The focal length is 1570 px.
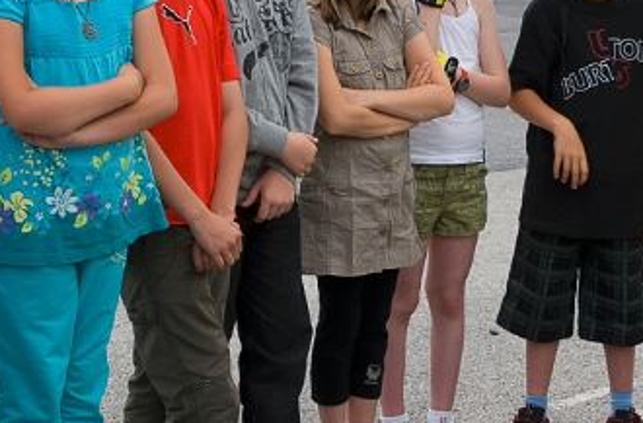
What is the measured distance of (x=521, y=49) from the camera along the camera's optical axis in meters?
5.21

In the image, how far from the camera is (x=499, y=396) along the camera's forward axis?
5876 mm

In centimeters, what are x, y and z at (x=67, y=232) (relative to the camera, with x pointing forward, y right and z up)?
(382, -61, -5)

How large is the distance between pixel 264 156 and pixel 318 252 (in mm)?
454

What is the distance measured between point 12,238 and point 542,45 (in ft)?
6.83

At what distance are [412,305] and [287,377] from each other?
79cm

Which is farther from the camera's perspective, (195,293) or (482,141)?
(482,141)

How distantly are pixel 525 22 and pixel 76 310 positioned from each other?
6.67 ft

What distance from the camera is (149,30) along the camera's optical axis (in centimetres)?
391

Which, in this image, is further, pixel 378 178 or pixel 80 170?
pixel 378 178

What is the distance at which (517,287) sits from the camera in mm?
5278

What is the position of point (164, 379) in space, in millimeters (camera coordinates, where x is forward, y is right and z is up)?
(4190, -416, -444)

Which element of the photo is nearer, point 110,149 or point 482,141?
point 110,149

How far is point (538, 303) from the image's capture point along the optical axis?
17.1 feet

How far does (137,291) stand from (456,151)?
1367 mm

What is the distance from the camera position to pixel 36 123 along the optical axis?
3.69 m

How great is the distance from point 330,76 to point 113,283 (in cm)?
101

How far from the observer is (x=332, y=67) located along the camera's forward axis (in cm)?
464

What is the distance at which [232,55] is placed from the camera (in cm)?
424

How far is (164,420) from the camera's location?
4421mm

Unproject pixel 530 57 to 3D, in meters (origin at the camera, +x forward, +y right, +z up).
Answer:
(5.16, 0.69, 0.51)
